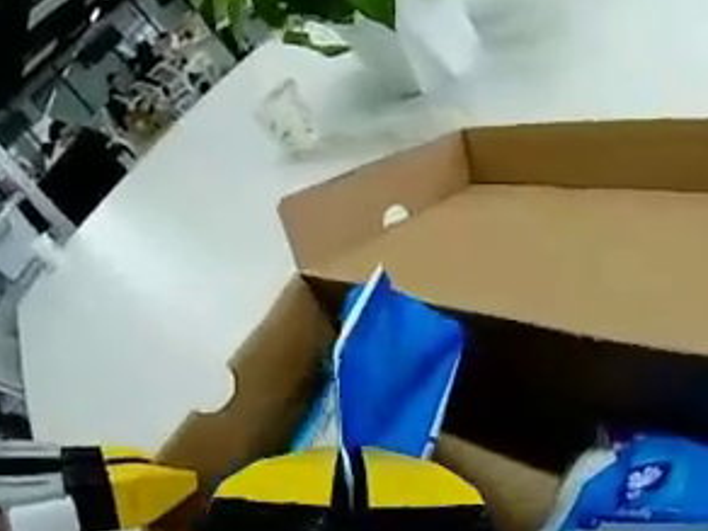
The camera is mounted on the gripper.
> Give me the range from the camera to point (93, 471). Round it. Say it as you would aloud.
Twenty centimetres.
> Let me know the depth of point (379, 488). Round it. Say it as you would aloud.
Nine centimetres.
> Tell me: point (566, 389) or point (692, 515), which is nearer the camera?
Point (692, 515).
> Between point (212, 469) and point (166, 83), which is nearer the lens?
Point (212, 469).
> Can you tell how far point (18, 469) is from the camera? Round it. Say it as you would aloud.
Nineteen centimetres.
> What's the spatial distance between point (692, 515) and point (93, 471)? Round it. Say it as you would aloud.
Twenty-three centimetres.
